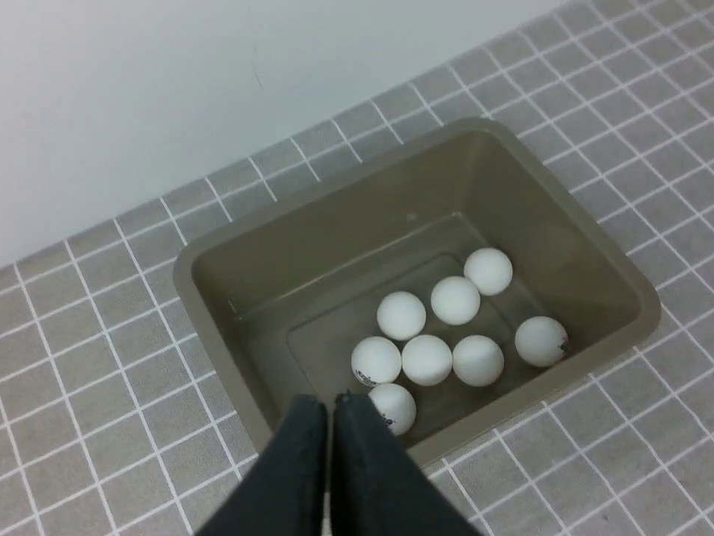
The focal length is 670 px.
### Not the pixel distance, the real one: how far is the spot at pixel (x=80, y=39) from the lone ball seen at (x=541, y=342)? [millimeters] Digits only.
399

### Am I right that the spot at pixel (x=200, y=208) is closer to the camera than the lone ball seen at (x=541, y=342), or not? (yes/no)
No.

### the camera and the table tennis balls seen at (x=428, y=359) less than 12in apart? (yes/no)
No.

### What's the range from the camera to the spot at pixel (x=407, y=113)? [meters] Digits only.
0.680

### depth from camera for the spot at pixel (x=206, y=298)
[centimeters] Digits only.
49.7

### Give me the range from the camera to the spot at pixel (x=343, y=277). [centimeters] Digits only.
59.2

